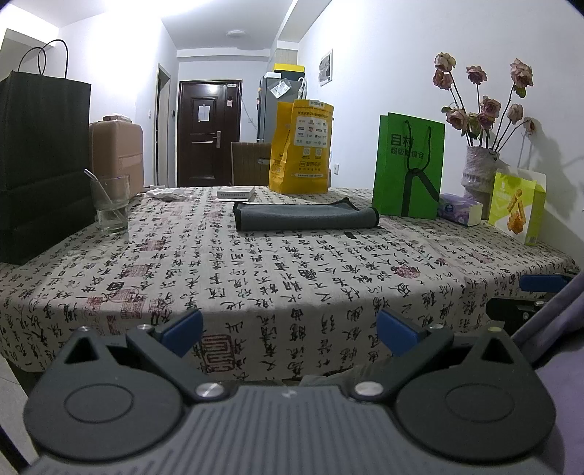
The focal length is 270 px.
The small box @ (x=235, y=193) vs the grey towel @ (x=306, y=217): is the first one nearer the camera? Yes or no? No
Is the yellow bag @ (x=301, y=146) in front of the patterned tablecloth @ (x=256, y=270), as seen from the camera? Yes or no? No
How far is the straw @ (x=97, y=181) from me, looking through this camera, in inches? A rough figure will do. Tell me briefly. The camera sees the straw @ (x=97, y=181) at a depth of 16 inches.
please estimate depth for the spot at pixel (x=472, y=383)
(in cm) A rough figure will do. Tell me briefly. The camera sees the spot at pixel (x=472, y=383) at a depth of 5 centimetres.
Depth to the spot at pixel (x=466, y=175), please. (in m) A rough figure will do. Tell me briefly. From the viewpoint of this photo, the spot at pixel (x=466, y=175) is 0.77 metres away.
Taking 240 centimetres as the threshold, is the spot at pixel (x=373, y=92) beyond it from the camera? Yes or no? No
